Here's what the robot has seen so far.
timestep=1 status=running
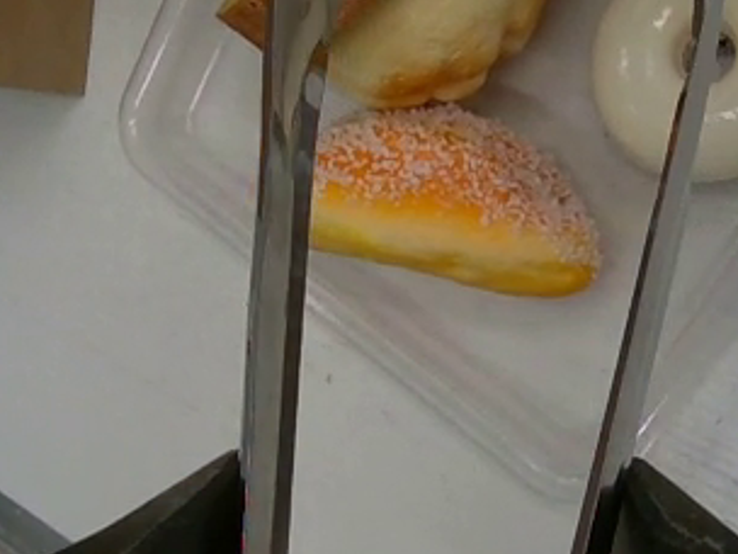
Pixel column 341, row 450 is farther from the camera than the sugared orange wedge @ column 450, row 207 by 9.5 cm.
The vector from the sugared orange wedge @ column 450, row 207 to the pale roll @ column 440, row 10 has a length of 5.4 cm.
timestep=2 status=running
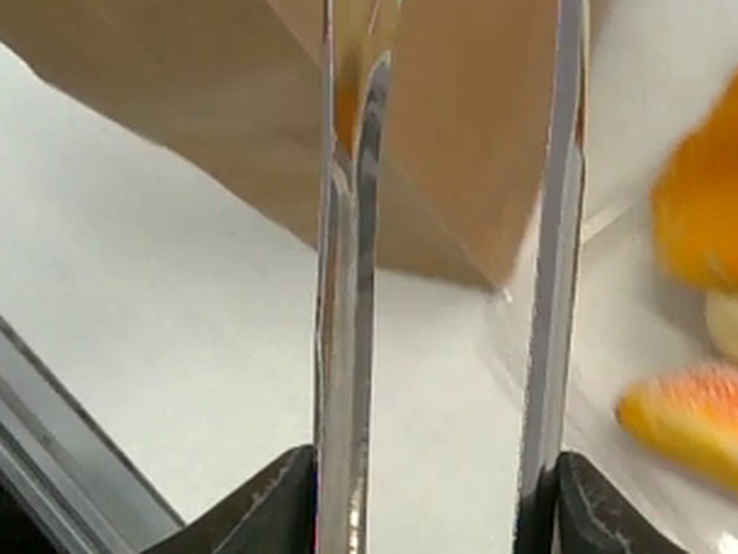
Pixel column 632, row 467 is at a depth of 44.7 cm.
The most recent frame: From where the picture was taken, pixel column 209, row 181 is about 61.9 cm away.
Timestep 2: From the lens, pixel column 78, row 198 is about 65.9 cm away.
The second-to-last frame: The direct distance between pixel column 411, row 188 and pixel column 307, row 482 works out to 15.3 cm.
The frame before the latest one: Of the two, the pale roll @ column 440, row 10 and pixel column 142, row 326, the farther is pixel column 142, row 326.
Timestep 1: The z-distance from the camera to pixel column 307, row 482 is 38.3 cm.
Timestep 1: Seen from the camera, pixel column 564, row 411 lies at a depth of 32.3 cm.
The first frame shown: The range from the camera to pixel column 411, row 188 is 28.2 cm.
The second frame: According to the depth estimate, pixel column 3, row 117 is 71.6 cm from the camera.
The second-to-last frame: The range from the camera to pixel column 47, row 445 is 46.2 cm.
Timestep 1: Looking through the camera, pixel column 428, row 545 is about 35.4 cm away.
